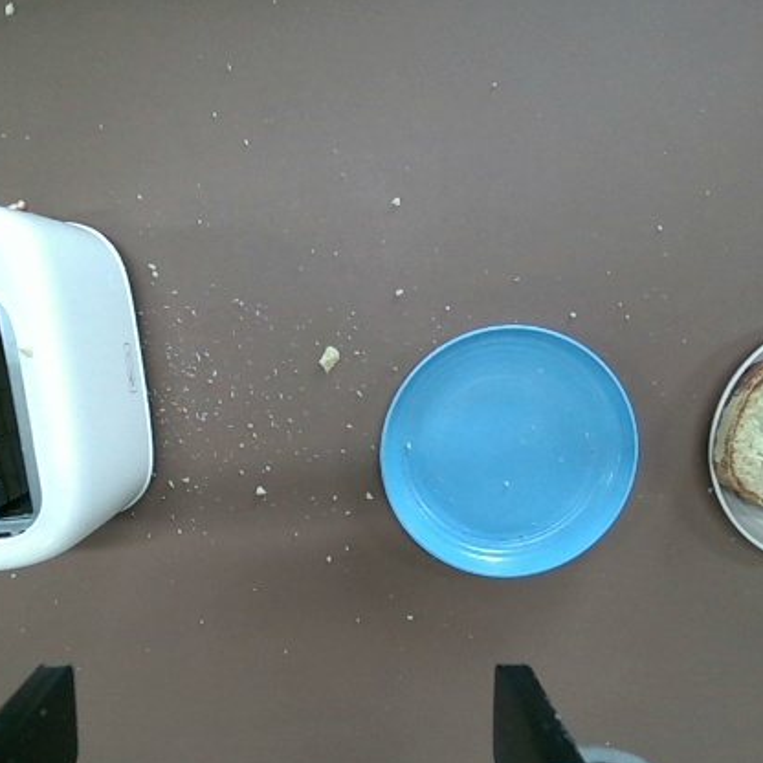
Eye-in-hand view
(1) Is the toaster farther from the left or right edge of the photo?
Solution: Right
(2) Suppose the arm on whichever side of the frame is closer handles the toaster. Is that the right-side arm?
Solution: No
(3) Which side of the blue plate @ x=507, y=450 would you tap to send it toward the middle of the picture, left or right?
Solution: Right
